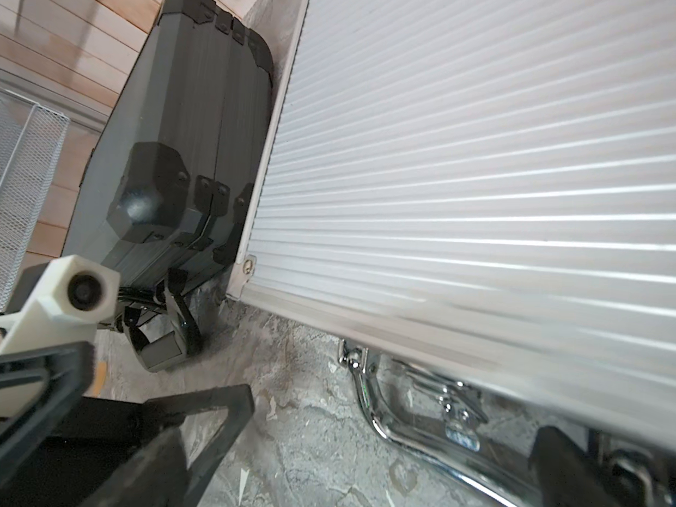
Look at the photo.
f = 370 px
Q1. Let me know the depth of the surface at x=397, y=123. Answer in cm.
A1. around 12.0 centimeters

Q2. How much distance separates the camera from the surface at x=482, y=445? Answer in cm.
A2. around 13.4 centimeters

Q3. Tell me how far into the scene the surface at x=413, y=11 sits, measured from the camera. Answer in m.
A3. around 0.127 meters

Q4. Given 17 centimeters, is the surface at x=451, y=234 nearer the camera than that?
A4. yes

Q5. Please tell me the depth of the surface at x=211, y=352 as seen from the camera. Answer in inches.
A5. around 13.1 inches

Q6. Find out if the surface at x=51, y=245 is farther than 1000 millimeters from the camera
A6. no

